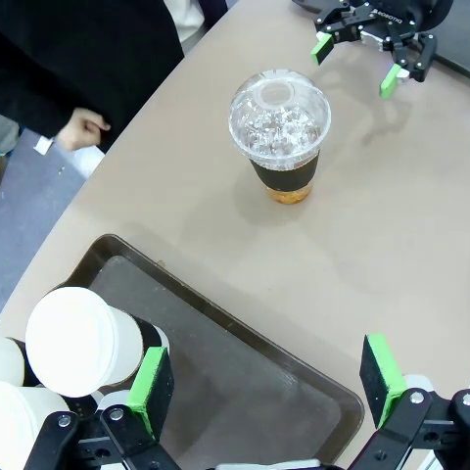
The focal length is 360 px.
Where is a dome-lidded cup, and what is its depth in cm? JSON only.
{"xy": [281, 128], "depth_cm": 28.0}
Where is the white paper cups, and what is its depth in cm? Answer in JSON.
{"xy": [81, 338], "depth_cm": 25.6}
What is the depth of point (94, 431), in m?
0.09
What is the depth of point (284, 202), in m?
0.42
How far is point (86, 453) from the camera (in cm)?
8.4
